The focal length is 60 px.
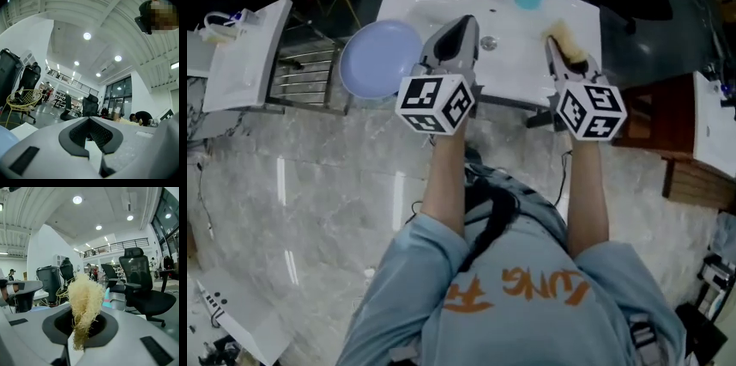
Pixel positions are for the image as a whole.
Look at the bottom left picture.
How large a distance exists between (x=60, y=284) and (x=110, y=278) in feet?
4.262

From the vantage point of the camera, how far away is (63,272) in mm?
1430

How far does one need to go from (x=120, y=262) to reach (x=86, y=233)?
6507mm

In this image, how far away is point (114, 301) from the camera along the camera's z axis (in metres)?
1.471

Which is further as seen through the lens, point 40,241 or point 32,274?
point 40,241

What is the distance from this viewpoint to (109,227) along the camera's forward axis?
4500 mm

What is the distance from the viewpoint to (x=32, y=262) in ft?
3.969

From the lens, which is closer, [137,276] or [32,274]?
[137,276]

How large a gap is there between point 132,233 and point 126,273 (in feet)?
19.593

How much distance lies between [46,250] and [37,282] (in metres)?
2.987

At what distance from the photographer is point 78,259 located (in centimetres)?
440.6

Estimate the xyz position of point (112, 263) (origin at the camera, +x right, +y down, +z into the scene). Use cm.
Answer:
(221.9, -123.5, 554.4)

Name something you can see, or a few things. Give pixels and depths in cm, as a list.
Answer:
- teal bottle (107, 293): 34.0 cm

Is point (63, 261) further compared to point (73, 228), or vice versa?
point (73, 228)

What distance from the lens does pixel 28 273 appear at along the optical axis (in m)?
1.115

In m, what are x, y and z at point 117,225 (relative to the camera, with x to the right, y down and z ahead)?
(2.690, -4.520, 4.137)

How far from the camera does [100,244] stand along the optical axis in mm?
5885

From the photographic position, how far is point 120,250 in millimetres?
4659
